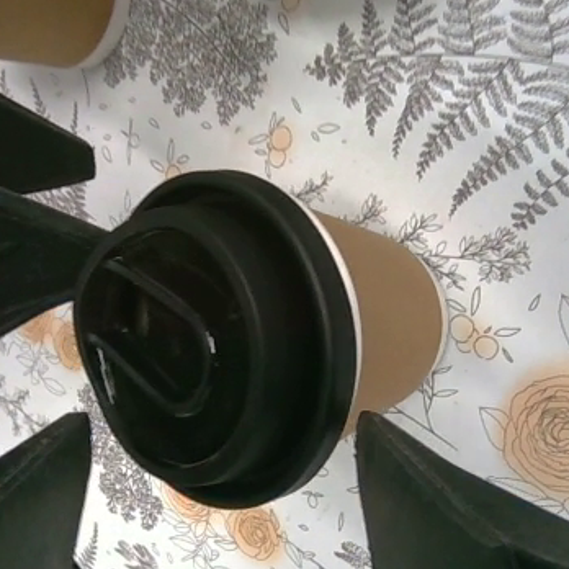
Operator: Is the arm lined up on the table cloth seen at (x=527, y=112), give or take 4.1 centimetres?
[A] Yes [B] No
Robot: [B]
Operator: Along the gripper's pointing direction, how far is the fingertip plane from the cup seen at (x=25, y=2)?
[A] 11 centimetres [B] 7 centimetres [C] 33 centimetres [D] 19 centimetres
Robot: [D]
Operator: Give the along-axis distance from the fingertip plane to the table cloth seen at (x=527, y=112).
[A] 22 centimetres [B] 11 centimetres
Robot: [B]
